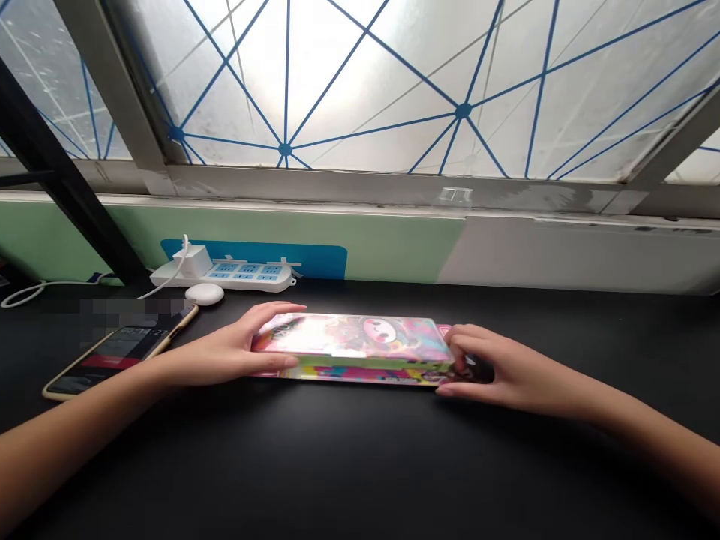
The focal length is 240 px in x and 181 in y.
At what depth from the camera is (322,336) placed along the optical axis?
0.280 m

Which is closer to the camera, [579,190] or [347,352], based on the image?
[347,352]

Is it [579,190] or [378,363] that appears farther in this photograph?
[579,190]

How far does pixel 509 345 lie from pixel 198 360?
0.301 meters

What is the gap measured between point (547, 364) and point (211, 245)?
51.0 centimetres

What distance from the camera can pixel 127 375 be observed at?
6.91 inches

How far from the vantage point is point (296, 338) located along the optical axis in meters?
0.271

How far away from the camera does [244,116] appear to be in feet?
1.084

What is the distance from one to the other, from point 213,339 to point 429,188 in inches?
17.44

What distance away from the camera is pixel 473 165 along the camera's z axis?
41.9 centimetres

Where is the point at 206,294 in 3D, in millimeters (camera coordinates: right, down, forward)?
(-244, 51, 347)

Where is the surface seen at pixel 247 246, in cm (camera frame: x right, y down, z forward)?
(-21.3, -5.8, 42.1)

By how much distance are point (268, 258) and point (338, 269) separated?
0.140 m

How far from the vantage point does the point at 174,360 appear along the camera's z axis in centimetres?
18.9

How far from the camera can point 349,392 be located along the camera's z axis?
0.261 meters

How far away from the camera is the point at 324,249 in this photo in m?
0.438

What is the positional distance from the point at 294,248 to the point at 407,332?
274 millimetres

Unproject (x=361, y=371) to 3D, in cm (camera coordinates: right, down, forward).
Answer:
(0.0, 15.5, 27.6)

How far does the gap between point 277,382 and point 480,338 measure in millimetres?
231

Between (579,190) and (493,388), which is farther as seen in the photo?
(579,190)

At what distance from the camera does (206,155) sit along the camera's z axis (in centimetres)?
36.1
